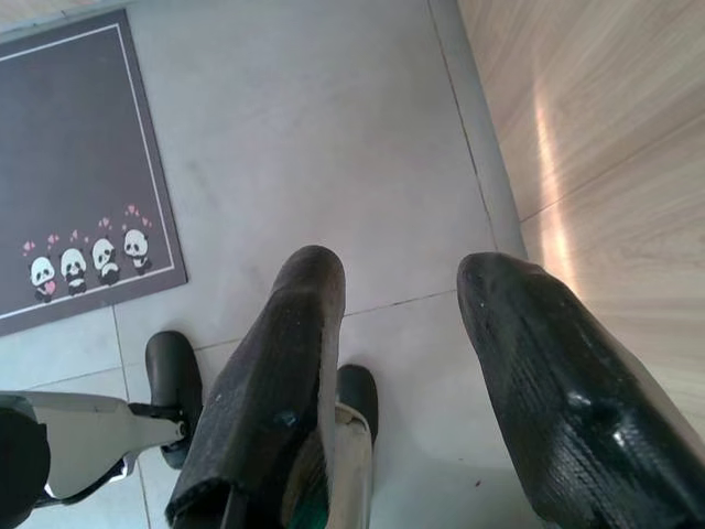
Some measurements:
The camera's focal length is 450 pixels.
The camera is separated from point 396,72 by 26.3 in.
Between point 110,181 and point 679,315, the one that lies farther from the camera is point 110,181.
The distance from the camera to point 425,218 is 25.5 in.
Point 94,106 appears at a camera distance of 27.2 in.
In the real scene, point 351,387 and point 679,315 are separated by 15.8 in, point to point.
